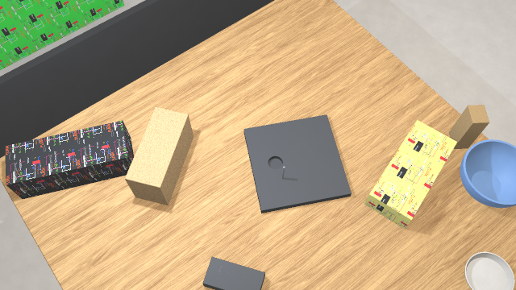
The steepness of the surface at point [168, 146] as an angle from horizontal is 0°.
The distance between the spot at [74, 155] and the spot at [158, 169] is 20 cm.
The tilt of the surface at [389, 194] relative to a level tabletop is 0°.
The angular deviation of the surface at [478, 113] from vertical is 90°.
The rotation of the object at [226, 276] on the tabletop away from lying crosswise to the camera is 17°.
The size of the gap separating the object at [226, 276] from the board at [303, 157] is 13 cm.
